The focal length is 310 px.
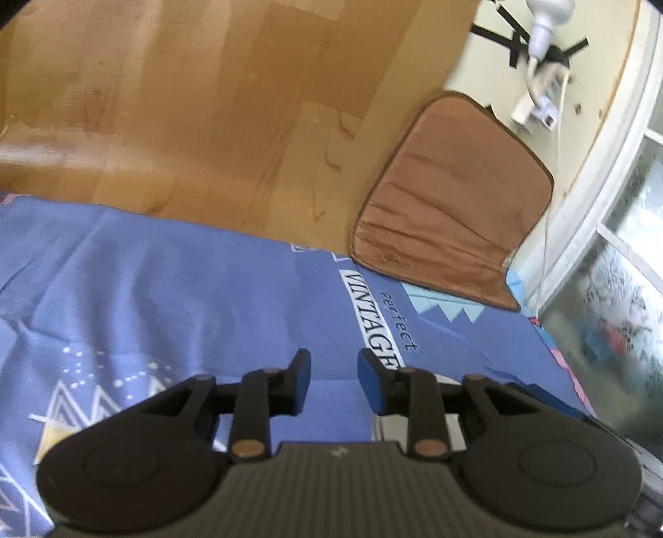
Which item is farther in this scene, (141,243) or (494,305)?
(494,305)

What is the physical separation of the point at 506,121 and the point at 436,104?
15.2 centimetres

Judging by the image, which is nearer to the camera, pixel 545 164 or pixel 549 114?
pixel 549 114

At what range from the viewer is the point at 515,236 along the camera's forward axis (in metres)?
0.568

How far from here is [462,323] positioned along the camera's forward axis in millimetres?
410

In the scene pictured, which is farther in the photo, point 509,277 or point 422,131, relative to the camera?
point 509,277

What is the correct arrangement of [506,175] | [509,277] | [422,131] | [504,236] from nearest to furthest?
[422,131] → [506,175] → [504,236] → [509,277]

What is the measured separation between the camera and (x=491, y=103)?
39.7 cm

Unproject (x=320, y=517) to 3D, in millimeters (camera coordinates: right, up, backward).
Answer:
(-3, -37, -39)

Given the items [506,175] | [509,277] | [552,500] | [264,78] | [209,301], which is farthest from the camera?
[509,277]

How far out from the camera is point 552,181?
499 millimetres

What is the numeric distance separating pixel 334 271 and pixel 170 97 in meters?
0.332

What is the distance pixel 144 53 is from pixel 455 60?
0.435 metres

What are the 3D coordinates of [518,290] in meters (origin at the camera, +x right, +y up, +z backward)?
(0.405, -0.016, -0.616)

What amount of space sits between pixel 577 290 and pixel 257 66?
2.460 ft

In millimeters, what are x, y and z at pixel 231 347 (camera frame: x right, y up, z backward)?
(-88, -52, -238)

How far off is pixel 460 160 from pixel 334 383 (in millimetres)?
389

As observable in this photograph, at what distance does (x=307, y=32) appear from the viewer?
295mm

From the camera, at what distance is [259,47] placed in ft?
0.979

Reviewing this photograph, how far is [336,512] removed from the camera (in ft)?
0.131

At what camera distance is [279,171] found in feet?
1.372

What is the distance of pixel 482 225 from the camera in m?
0.523

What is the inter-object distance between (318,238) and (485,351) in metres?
0.288
